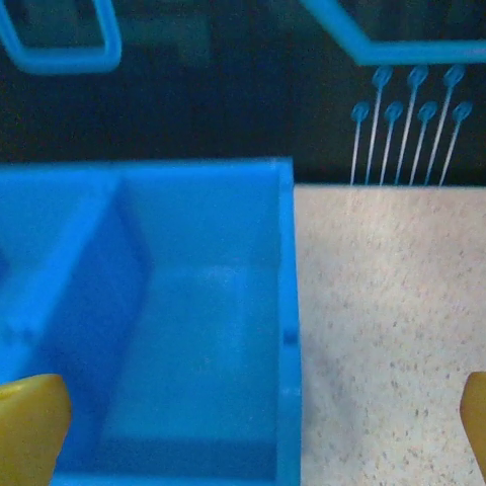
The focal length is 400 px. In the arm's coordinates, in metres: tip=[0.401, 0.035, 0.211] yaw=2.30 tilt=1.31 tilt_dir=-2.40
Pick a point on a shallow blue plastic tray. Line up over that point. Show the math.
Shallow blue plastic tray: at (137, 280)
Going straight down, the gripper lands: below the picture
Offset right in the picture ≈ -0.122 m
Offset up in the picture ≈ 0.200 m
Picture right, in the arm's axes = (cos(yaw), sin(yaw)) = (cos(2.30), sin(2.30)) = (-0.666, 0.746)
Picture up, in the arm's axes = (-sin(yaw), cos(yaw)) = (-0.746, -0.666)
Move = offset right × picture right + offset up × picture up = -0.122 × (-0.666, 0.746) + 0.200 × (-0.746, -0.666) = (-0.068, -0.224) m
New position = tip + move = (0.401, 0.035) + (-0.068, -0.224) = (0.333, -0.189) m
Length of the move = √((-0.068)² + (-0.224)²) = 0.234 m
Lined up before moving (within 0.02 m)? 0.234 ≥ 0.02, so no
